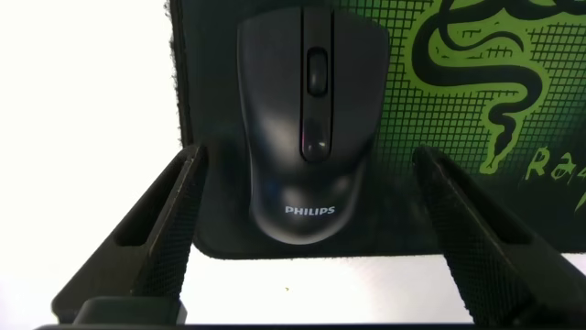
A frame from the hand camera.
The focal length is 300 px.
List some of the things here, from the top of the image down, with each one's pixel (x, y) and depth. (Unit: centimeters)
1. black computer mouse: [312, 81]; 10.1 cm
2. black green mouse pad: [498, 86]; 14.2 cm

